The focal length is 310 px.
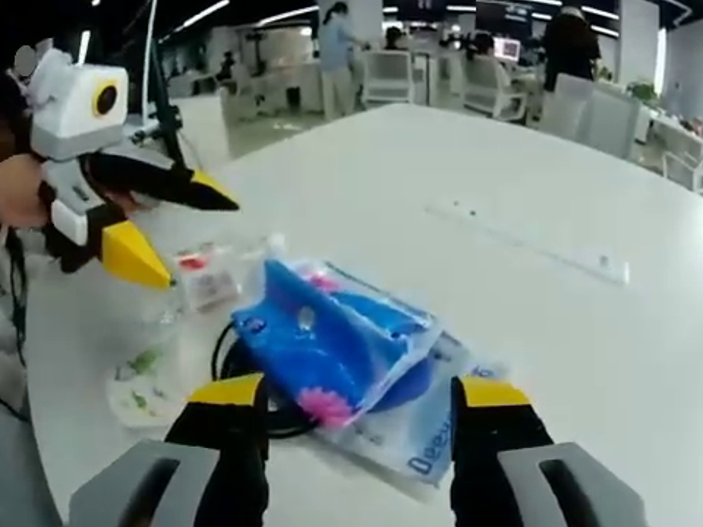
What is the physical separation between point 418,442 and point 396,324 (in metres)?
0.084

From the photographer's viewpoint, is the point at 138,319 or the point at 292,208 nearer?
the point at 138,319

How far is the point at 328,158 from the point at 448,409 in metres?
0.513

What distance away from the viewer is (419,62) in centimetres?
273.1

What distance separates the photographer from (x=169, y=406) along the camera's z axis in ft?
0.548

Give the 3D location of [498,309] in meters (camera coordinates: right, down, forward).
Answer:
(0.141, 0.046, 0.274)

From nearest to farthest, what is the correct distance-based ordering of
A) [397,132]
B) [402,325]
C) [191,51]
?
[402,325], [397,132], [191,51]

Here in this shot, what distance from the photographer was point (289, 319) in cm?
23.1

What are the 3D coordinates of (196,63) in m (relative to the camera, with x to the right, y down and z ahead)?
(-2.697, -3.396, 4.045)

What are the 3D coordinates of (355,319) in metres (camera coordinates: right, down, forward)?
(0.002, 0.037, 0.199)

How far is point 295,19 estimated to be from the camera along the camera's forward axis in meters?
4.222

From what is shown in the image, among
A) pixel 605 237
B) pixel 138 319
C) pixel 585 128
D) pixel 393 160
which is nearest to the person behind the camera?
pixel 138 319

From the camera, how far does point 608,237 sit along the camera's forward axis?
0.337 m

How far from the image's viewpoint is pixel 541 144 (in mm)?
636

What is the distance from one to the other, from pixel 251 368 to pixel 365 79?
301.4cm

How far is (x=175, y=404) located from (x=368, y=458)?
0.131 metres

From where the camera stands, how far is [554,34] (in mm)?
1481

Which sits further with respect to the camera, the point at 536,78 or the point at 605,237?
the point at 536,78

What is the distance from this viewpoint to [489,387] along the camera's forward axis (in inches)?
3.46

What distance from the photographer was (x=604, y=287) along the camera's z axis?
0.271 metres

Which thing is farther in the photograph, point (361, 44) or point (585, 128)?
point (361, 44)

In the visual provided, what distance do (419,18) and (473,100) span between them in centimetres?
129.1

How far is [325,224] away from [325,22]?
3532 mm
